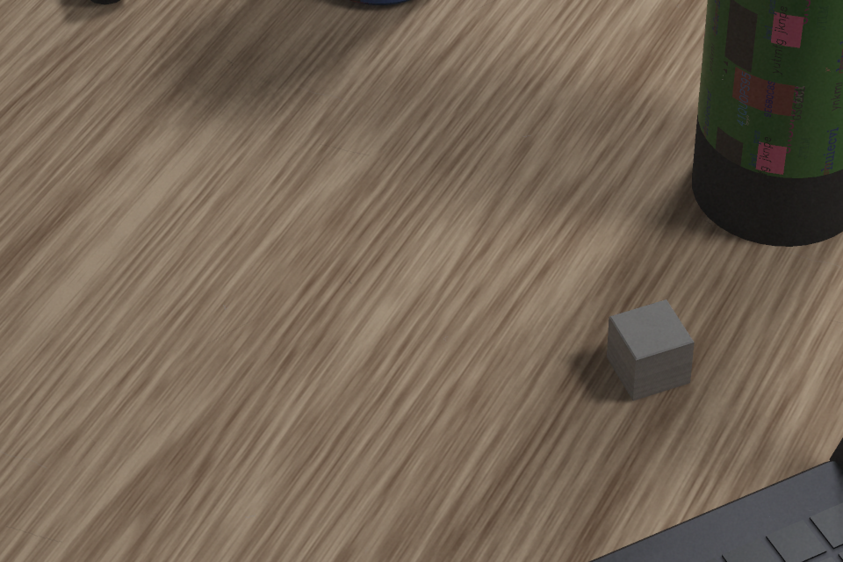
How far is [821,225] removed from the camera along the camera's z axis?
3.001 ft

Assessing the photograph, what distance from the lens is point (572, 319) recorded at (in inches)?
35.21

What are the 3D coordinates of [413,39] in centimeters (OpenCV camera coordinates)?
(-0.4, -11.4, 102.2)

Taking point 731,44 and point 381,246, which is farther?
point 381,246

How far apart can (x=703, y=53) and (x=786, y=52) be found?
0.055 meters

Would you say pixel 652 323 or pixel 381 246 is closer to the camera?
pixel 652 323

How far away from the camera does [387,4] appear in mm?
1040

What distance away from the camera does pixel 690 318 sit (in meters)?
0.893

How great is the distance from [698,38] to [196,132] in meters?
0.240

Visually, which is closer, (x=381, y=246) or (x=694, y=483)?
(x=694, y=483)

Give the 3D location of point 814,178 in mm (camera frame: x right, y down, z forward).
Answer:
(162, -42, 893)

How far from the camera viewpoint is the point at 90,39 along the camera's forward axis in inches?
40.49

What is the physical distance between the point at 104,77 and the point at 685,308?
30.0cm

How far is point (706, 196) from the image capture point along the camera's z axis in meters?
0.929

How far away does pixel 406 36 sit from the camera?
1.024 m

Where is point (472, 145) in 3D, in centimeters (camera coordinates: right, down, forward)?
(2.3, -6.1, 97.0)

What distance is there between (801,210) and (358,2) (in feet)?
0.830

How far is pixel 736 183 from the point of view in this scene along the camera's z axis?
0.906 m

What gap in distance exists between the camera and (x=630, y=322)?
0.858 metres

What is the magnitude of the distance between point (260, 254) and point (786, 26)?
244mm

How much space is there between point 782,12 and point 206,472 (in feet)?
0.936
